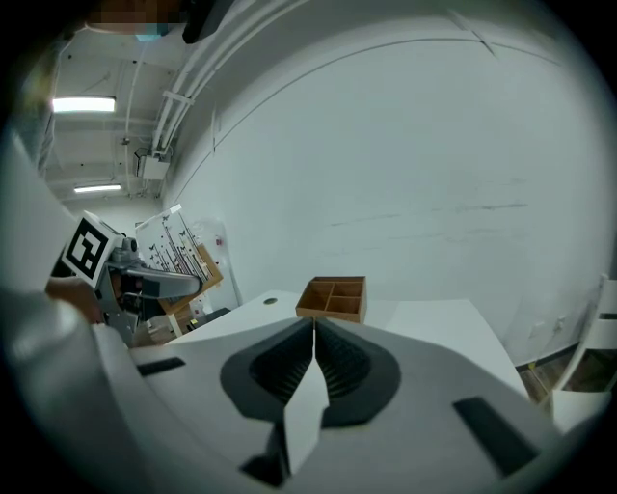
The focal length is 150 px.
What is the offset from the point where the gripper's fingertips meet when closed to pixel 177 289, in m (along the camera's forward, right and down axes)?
(0.037, -0.163, 0.003)

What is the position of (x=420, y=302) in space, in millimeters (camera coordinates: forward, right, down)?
(410, 375, 194)

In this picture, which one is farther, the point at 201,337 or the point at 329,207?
the point at 329,207

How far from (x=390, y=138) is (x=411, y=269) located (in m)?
0.609

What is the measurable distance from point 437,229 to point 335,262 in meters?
0.505

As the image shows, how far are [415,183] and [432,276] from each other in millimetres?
413

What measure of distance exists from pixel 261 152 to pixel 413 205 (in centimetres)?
100.6

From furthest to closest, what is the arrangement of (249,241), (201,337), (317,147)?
(249,241) → (317,147) → (201,337)

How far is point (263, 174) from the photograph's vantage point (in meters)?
0.929

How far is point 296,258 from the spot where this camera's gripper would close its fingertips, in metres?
0.785

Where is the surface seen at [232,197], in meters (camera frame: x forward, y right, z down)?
(1.148, -0.681, -0.423)

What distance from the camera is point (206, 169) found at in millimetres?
1380

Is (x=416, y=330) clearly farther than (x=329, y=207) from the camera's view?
No

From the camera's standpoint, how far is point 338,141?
0.649 metres

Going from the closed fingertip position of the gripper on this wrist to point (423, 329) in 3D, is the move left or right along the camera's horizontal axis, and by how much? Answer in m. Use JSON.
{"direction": "right", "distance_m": 0.303}

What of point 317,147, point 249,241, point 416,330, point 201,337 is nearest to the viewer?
point 416,330

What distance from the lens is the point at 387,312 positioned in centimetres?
41.2

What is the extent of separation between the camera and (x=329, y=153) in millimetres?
686

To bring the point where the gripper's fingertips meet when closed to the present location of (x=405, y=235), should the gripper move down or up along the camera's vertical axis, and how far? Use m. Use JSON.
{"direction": "up", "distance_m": 0.097}

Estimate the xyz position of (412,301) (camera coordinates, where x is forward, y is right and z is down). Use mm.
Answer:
(428, 350, 193)

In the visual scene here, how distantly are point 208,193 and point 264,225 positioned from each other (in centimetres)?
102.6

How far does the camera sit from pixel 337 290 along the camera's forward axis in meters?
0.458

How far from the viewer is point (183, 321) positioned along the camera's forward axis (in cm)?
169.5

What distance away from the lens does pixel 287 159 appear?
2.677ft

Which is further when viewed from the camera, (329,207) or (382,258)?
(329,207)

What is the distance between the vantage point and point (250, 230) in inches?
42.34

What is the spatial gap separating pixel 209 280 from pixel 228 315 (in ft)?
1.522
